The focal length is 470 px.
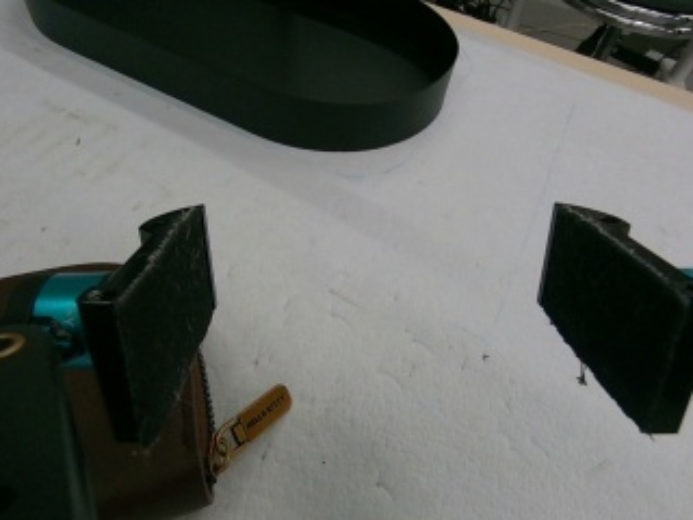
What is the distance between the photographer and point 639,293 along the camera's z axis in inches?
3.17

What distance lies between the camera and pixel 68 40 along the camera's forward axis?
277 mm

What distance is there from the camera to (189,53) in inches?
11.70

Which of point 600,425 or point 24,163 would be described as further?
point 24,163

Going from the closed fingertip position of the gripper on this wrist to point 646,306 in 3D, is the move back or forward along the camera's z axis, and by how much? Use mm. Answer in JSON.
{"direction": "back", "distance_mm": 34}

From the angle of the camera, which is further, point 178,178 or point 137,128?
point 137,128

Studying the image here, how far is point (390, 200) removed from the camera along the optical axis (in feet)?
0.762

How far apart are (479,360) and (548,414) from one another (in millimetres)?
30

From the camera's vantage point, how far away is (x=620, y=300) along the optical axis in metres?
0.085

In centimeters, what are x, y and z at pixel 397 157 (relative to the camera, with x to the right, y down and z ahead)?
(2.7, -5.6, 25.5)

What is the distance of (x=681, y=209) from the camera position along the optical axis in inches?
9.96

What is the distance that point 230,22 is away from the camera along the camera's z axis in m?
0.328

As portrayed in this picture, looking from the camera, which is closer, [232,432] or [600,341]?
[600,341]

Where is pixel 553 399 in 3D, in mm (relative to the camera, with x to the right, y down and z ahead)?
(77, 52, 175)

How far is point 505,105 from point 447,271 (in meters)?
0.149

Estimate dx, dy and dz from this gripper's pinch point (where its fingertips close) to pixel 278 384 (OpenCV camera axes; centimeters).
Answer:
(-3.1, 3.8, 5.4)

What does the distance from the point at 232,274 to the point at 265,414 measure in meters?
0.065

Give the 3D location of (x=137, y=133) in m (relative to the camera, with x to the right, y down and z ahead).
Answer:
(-0.109, -0.066, 0.243)

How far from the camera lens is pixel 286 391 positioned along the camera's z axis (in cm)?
16.2

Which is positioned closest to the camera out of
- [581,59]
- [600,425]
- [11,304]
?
[11,304]

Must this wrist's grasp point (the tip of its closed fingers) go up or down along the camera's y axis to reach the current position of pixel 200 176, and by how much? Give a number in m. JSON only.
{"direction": "up", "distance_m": 0.047}

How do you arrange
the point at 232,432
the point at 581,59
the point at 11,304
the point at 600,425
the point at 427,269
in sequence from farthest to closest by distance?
1. the point at 581,59
2. the point at 427,269
3. the point at 600,425
4. the point at 232,432
5. the point at 11,304

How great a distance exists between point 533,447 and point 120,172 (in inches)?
8.38

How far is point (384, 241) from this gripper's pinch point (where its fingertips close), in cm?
10.4

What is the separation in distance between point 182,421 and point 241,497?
0.034 metres

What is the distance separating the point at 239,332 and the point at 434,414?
77mm

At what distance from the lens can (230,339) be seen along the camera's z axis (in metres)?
0.176
